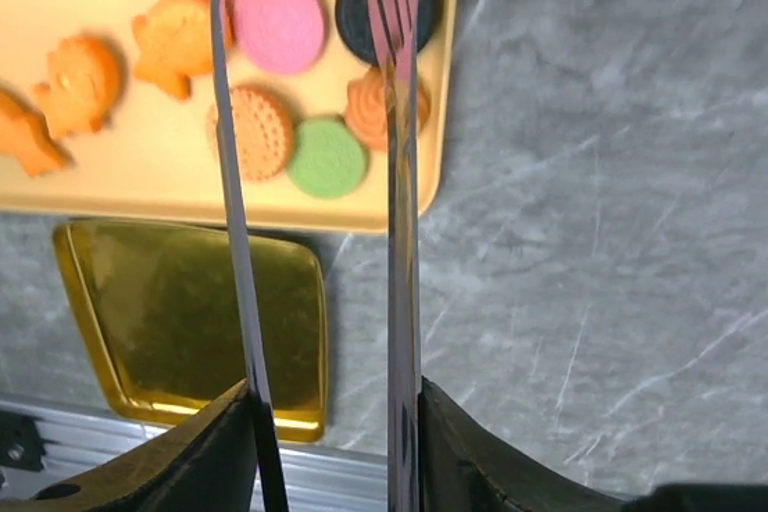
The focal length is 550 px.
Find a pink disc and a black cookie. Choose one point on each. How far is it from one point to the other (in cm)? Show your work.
Pink disc: at (279, 28), depth ~ 25.4 cm
Black cookie: at (353, 21), depth ~ 24.4 cm
Difference across the image ~ 3.5 cm
Depth difference = 25.4 - 24.4 = 1.0 cm
Distance = sqrt(difference across the image**2 + depth difference**2) = sqrt(3.5**2 + 1.0**2) = 3.6 cm
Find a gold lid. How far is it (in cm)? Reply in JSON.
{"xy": [149, 286], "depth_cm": 36.6}
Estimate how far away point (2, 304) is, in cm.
39.9
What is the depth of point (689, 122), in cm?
26.1
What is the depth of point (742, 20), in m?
0.235
